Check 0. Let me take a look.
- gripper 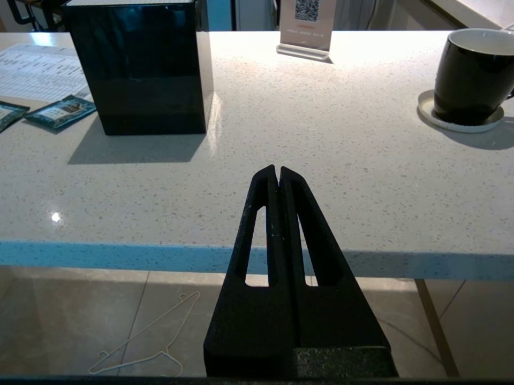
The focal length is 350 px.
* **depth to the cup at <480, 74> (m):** 0.409
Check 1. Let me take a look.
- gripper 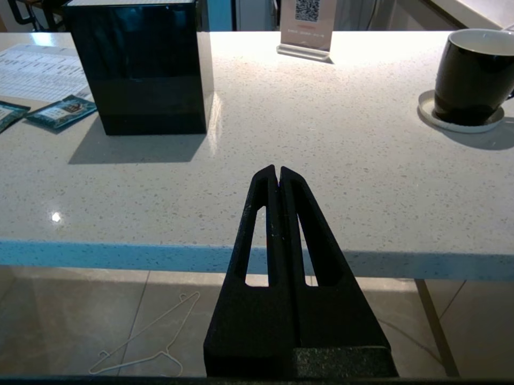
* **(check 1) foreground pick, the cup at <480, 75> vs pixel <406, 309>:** cup at <480, 75>
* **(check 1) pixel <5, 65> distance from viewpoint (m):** 0.648
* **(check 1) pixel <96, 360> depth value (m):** 1.133
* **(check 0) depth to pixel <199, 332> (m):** 1.188
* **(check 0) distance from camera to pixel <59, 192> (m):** 0.378
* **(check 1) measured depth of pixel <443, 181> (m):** 0.382
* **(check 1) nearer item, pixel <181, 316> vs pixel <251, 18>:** pixel <181, 316>
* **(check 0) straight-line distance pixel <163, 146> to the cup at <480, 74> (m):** 0.393
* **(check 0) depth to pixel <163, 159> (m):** 0.419
